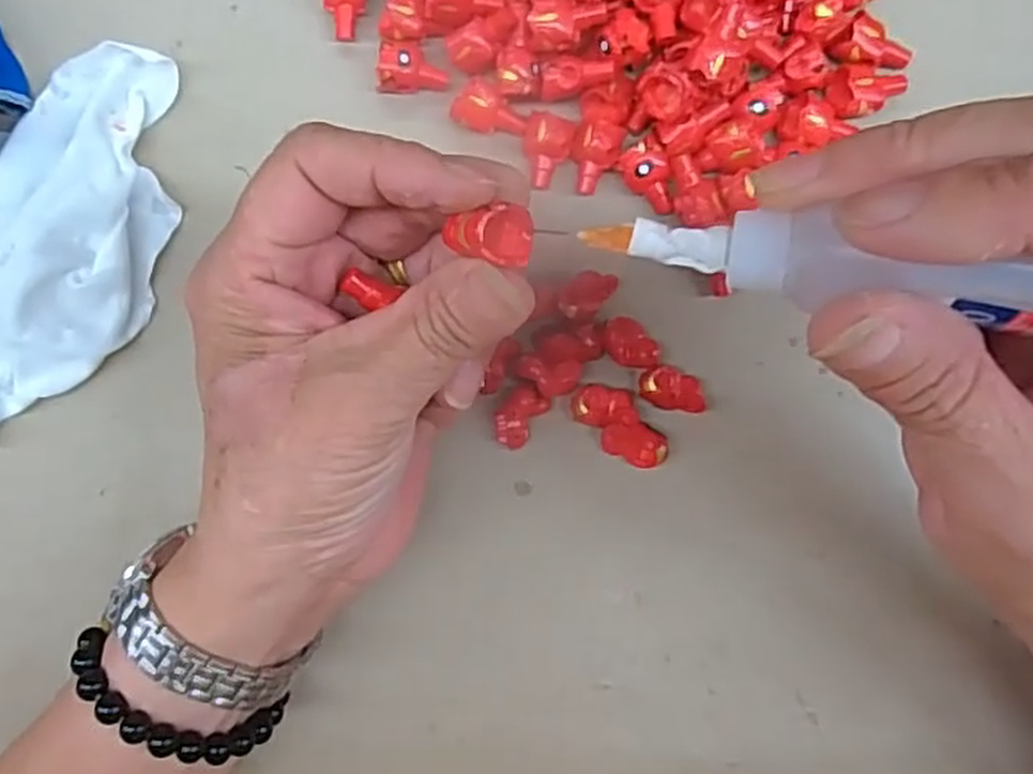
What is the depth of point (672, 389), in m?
0.269
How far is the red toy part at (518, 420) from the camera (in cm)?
27.6
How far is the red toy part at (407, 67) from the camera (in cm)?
29.1
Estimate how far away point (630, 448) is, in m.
0.268
